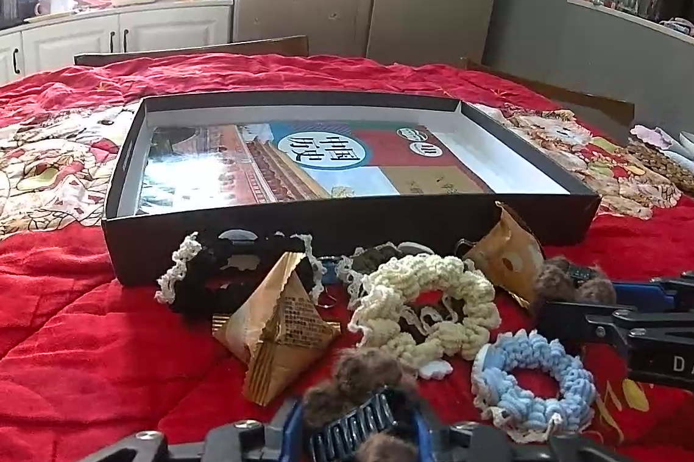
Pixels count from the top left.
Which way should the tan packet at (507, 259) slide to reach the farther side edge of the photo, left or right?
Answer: Left.
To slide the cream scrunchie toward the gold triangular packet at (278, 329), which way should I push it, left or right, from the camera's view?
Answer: Left.
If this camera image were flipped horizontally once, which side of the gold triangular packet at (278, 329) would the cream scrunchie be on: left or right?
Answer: Left.
